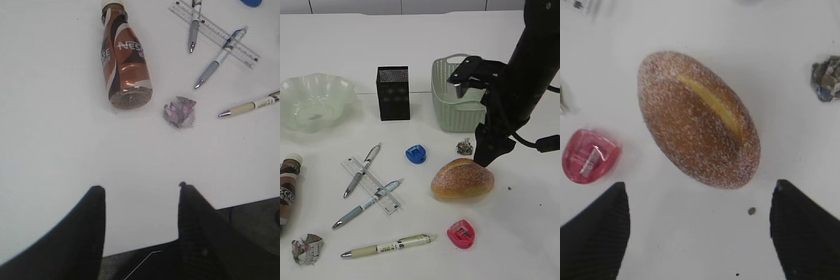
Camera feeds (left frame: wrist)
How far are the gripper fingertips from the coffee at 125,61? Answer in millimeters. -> 257 mm.
